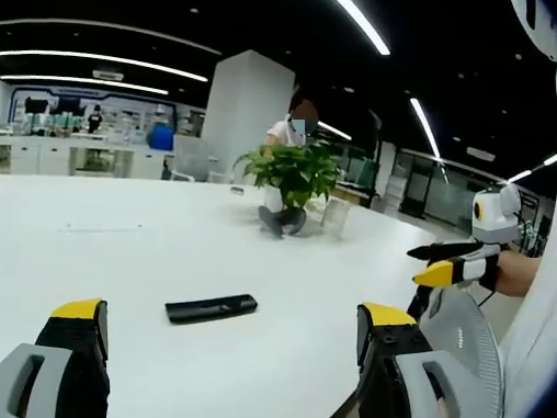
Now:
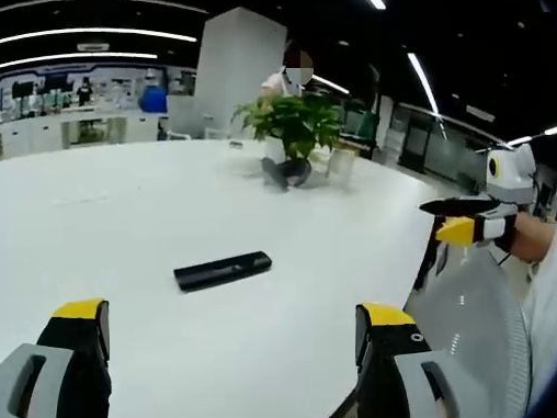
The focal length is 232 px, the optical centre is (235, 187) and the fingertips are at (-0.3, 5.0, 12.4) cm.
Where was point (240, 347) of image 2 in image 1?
[221, 377]
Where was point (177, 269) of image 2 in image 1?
[168, 303]
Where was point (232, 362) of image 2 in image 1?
[213, 390]
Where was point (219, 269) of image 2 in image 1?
[207, 307]
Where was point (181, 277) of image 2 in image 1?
[171, 310]
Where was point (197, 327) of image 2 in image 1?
[183, 357]
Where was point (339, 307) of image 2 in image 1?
[322, 348]
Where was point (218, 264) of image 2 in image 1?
[207, 303]
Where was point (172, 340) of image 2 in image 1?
[159, 365]
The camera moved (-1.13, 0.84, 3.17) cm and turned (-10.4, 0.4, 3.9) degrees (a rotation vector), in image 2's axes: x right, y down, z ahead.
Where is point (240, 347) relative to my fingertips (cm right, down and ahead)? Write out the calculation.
Match in image 1: (221, 377)
Lens distortion: too large to triangulate
Estimated depth ≈ 22.7 cm
Right of the camera ≈ 0.6 cm
Down from the camera ≈ 18.7 cm
Offset = (right, down, depth) − fingertips = (0.6, 18.7, 22.7) − (-0.3, 5.0, 12.4) = (0.9, 13.7, 10.3) cm
Between the fingers? no
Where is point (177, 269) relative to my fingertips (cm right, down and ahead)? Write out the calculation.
Match in image 1: (168, 303)
Lens distortion: too large to triangulate
Estimated depth ≈ 31.9 cm
Right of the camera ≈ -8.5 cm
Down from the camera ≈ 11.9 cm
Offset = (right, down, depth) − fingertips = (-8.5, 11.9, 31.9) − (-0.3, 5.0, 12.4) = (-8.2, 6.9, 19.5) cm
Between the fingers? no
